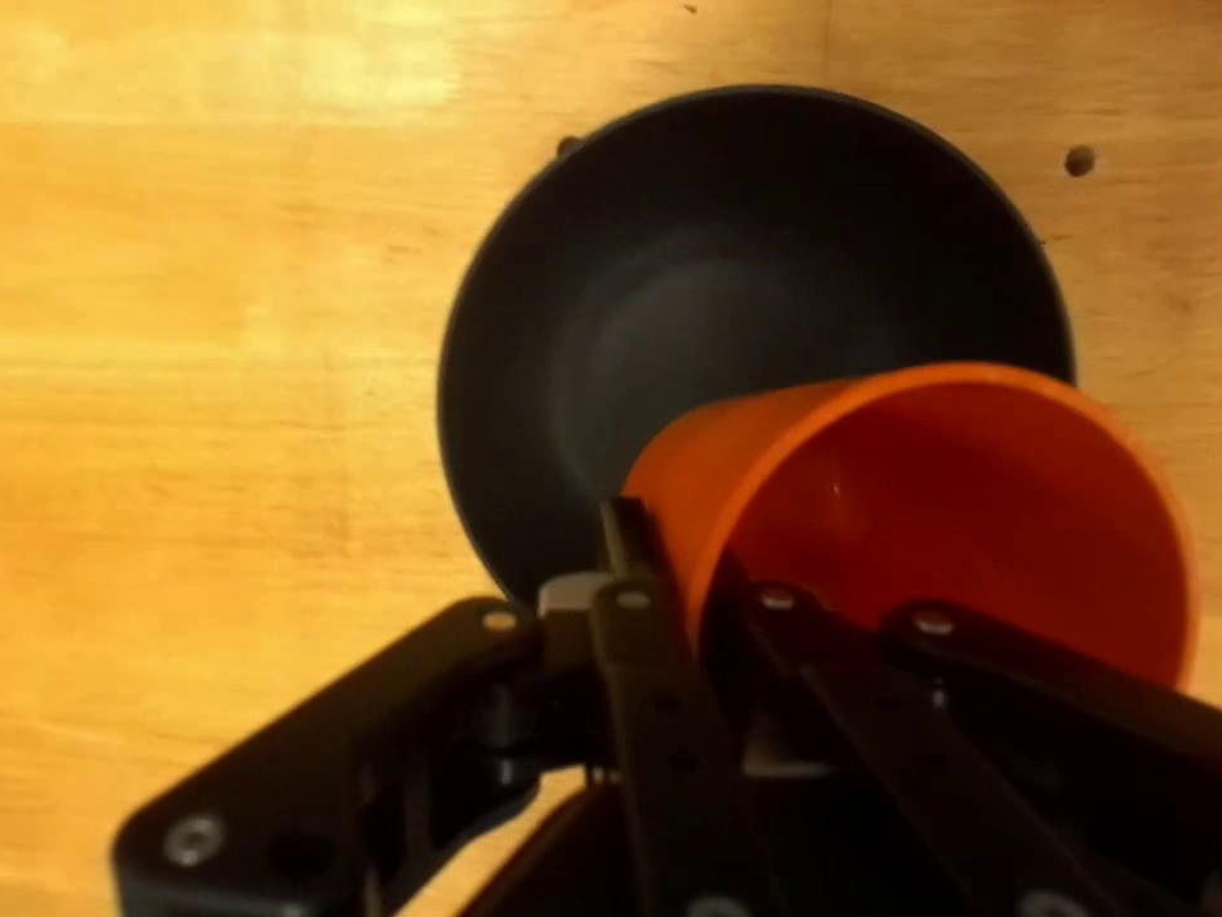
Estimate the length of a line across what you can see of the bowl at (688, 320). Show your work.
Physical size ≈ 15.9 cm
Edges: (437, 415), (998, 189)
Apparent size = √((998 − 437)² + (415 − 189)²) = 605 px
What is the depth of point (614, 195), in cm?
28.4
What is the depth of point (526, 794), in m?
0.124
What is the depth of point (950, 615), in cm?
12.1
